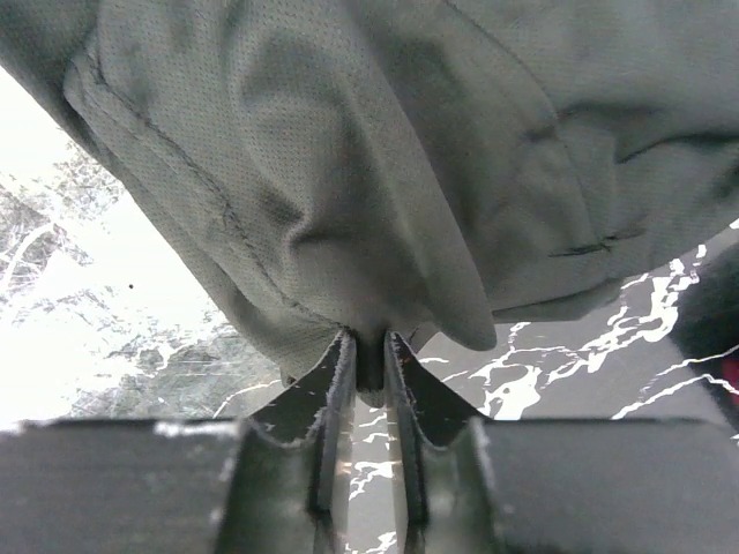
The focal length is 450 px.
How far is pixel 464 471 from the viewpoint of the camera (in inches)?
1.58

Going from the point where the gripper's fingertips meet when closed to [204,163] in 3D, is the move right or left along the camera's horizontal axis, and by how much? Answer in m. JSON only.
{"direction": "left", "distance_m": 0.047}

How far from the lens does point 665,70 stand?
130 millimetres

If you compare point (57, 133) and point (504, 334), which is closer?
point (57, 133)

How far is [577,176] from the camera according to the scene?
0.486ft

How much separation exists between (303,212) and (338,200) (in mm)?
11

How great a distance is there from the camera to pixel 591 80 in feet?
0.427

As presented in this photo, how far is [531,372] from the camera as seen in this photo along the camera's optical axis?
0.200 metres

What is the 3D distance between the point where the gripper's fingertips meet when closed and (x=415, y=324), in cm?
1.8

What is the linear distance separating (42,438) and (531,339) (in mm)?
185

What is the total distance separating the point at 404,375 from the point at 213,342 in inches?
4.12

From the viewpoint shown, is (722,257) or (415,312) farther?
(722,257)

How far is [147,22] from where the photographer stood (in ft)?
0.386

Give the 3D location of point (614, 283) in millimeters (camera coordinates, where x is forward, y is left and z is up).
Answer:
(173, -93, -1)

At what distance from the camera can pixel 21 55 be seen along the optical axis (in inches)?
4.79

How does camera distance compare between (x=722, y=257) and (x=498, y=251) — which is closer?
(x=498, y=251)

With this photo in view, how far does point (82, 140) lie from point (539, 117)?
0.140m

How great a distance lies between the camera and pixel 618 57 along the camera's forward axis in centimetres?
12.7

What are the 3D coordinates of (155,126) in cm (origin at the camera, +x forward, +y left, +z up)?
(12.9, 6.3, 4.5)

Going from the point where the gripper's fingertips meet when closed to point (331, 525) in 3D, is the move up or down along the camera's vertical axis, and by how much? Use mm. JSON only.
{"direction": "down", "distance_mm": 19}

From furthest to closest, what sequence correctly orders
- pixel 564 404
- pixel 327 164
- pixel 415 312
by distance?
pixel 564 404 → pixel 415 312 → pixel 327 164

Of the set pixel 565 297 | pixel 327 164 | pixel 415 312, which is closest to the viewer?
pixel 327 164

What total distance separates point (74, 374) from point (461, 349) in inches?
6.22

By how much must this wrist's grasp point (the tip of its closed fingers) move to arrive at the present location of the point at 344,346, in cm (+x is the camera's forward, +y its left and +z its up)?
(-2.2, 0.7, 0.1)

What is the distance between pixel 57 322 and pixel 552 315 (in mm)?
192

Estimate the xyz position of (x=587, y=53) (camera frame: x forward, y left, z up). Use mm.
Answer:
(127, -61, 65)

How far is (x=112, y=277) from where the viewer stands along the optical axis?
16.5 cm
